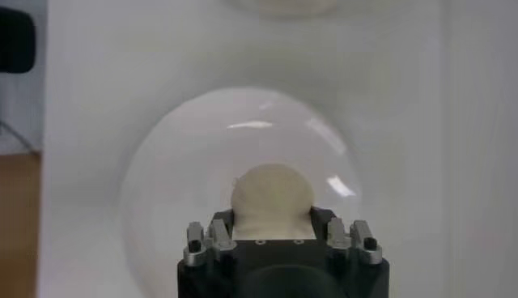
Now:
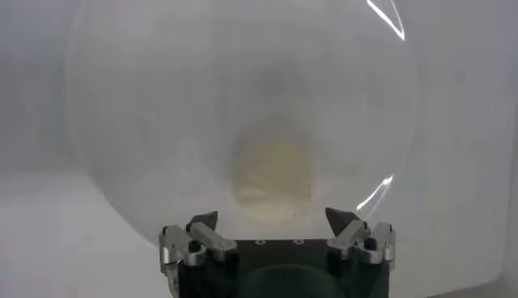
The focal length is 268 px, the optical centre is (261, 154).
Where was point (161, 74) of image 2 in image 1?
[178, 193]
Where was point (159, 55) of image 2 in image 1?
[178, 180]
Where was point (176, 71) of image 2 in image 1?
[189, 190]
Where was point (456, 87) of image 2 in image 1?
[393, 194]
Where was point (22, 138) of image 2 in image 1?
[81, 237]
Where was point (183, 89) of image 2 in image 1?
[192, 202]
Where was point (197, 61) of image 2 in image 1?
[203, 184]
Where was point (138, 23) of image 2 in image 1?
[166, 161]
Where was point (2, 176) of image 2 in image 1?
[64, 263]
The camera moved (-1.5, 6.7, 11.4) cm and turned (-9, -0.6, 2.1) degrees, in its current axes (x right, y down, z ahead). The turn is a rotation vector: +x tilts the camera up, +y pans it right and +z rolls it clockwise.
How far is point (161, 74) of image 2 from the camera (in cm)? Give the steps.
Same point in image 1: (178, 193)
Lens distortion: small
Without the rotation = (178, 193) rotated by (9, 0.6, -2.1) degrees = (183, 153)
Disparity in y = 153 - 74 = 79 px
Pixels from centre = 153 - 154 = -1 px
Depth = (focal length * move down - pixels from centre * move ahead) / disparity = (268 * 6.7 - (-1) * 11.4) / 79 = (1795.6 - (-11.4)) / 79 = 1807 / 79 = 22.9 cm
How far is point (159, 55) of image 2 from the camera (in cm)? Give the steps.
Same point in image 1: (178, 180)
Lens distortion: small
Without the rotation = (178, 180) rotated by (9, 0.6, -2.1) degrees = (182, 141)
Disparity in y = 141 - 55 = 86 px
Pixels from centre = 141 - 154 = -13 px
Depth = (focal length * move down - pixels from centre * move ahead) / disparity = (268 * 6.7 - (-13) * 11.4) / 86 = (1795.6 - (-148.2)) / 86 = 1943.8 / 86 = 22.6 cm
